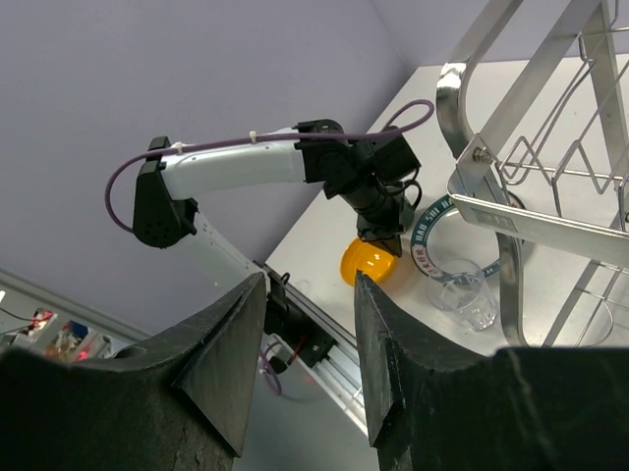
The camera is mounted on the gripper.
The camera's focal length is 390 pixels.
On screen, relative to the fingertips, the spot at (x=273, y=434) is lower.
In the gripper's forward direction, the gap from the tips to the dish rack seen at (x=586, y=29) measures 26.2 cm.
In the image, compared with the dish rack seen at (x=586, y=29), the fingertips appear lower.
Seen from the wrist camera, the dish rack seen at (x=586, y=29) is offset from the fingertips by 22.8 cm to the right.
